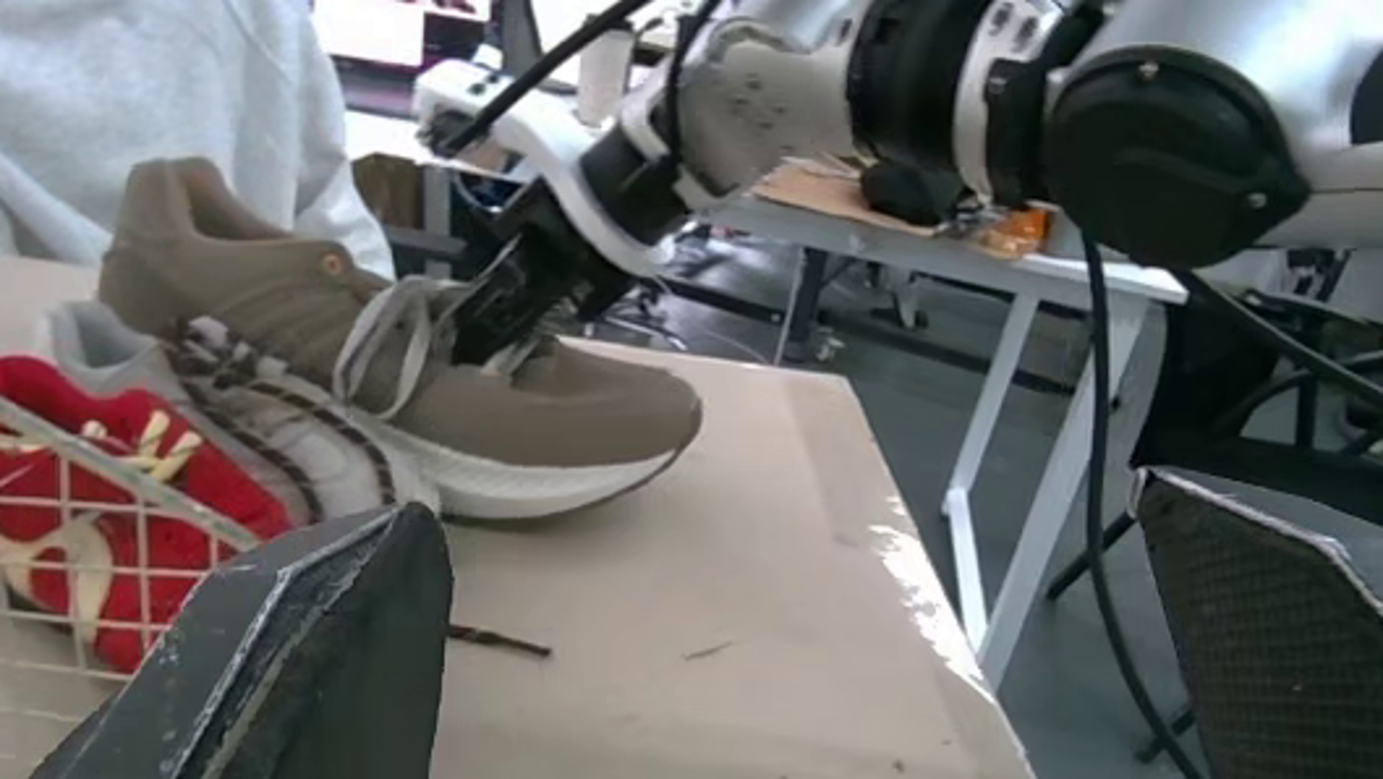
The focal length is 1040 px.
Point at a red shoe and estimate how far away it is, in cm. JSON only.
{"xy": [66, 563], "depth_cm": 29.2}
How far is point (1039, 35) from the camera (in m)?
0.302
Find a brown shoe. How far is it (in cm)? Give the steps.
Location: (542, 432)
Opposite edges: (117, 239), (644, 482)
Apparent size = sqrt((644 - 117)**2 + (482 - 239)**2) = 580 px
True size ~ 21.8 cm
Distance = focal length * true size / apparent size = 1040 * 21.8 / 580 = 39.1 cm
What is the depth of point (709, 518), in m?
0.444
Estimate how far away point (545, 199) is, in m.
0.392
